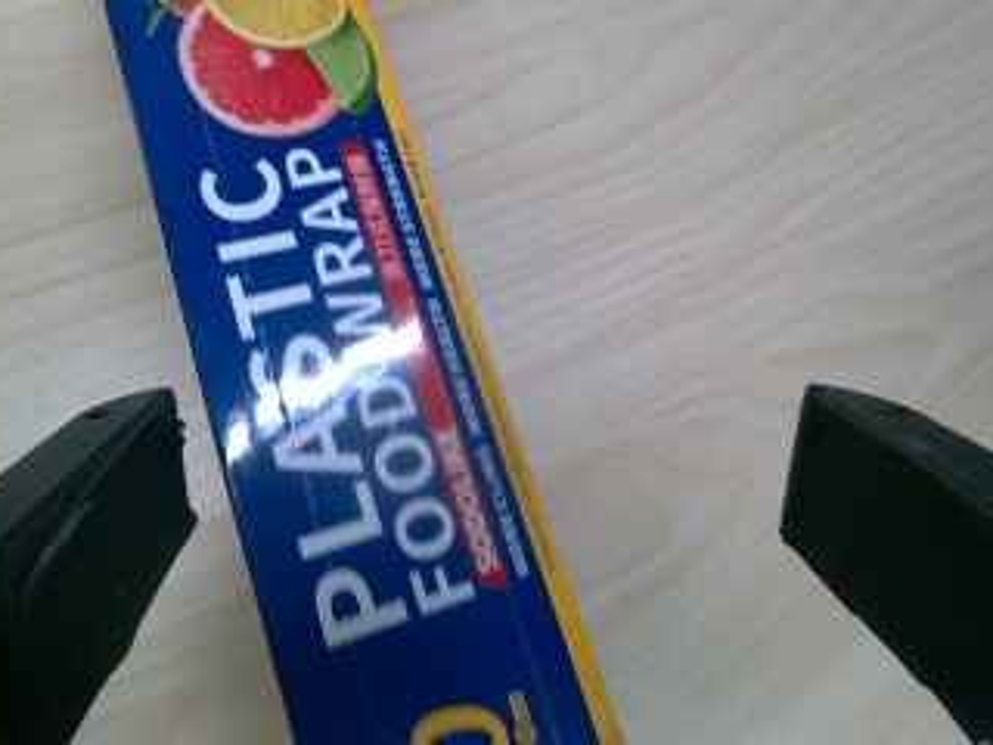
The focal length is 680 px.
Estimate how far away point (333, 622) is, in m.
0.104
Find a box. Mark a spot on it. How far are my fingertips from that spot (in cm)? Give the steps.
Where the fingertips would meet: pixel (476, 417), depth: about 11.4 cm
Box: pixel (417, 603), depth: about 10.7 cm
Ahead = object depth - fingertip depth = 10.7 - 11.4 = -0.7 cm
Right of the fingertips: about -1.0 cm
Down from the fingertips: about 2.9 cm
Distance = sqrt(ahead^2 + right^2 + down^2) = sqrt((-0.7)^2 + (-1.0)^2 + 2.9^2) = 3.1 cm
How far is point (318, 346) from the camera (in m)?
0.115
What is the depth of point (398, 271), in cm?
12.3
